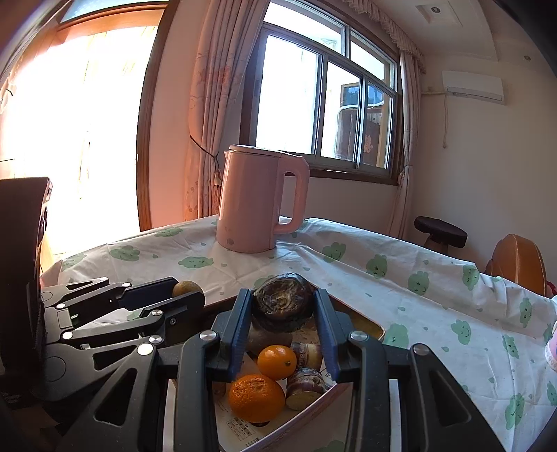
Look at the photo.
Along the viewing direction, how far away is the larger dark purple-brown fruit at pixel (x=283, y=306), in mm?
Roughly 109 mm from the viewpoint.

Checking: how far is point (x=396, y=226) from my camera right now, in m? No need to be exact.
Roughly 2.10 m.

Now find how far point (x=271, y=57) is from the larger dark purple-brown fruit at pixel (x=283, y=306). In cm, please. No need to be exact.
Just about 151 cm.

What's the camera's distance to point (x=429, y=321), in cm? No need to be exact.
26 cm.

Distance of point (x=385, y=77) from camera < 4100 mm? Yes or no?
Yes.

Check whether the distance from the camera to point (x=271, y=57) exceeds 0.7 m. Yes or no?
Yes.

